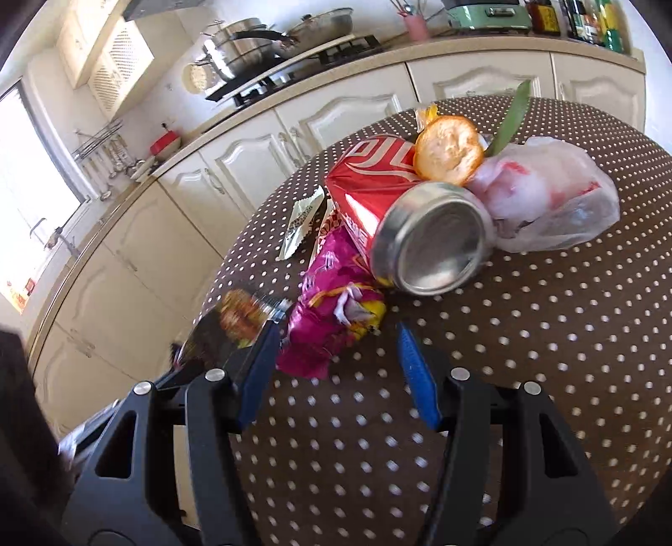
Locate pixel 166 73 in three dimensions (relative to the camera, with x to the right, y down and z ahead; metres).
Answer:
(-1.118, -1.204, 1.070)

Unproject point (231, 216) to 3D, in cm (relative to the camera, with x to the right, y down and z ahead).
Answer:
(-49.9, -19.9, 113.5)

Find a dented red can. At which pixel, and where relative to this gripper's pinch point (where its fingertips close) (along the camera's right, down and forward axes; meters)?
[403, 219], offset (0.024, -0.052, -0.033)

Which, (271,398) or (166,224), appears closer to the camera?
(271,398)

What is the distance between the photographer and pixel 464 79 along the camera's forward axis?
48.0 cm

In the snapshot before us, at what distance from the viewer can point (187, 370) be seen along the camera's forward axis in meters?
0.119

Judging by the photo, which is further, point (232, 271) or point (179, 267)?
point (179, 267)

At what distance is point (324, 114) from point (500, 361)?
74.9cm

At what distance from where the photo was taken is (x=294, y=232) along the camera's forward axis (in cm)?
20.5

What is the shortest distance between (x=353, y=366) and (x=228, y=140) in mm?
927

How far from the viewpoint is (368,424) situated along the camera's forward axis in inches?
3.90

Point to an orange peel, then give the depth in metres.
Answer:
(447, 153), 0.129 metres

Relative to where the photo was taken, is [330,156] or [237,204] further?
[237,204]

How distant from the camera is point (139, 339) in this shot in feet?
2.981

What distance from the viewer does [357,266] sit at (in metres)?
0.126

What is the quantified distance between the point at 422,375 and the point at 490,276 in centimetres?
7.9

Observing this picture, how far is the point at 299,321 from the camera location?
0.115m

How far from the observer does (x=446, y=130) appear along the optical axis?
126 millimetres

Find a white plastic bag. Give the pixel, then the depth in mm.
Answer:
(550, 206), 98 mm

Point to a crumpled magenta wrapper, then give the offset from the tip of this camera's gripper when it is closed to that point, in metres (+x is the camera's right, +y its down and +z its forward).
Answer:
[332, 319], offset (-0.004, -0.009, -0.015)
